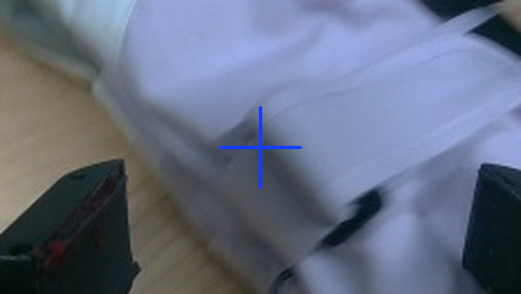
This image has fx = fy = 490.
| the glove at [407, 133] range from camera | 87 millimetres |
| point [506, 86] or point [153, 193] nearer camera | Point [506, 86] |
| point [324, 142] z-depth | 83 millimetres |
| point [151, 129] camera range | 109 millimetres |
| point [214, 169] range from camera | 102 millimetres |
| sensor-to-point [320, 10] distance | 103 millimetres |
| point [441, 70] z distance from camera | 99 millimetres |
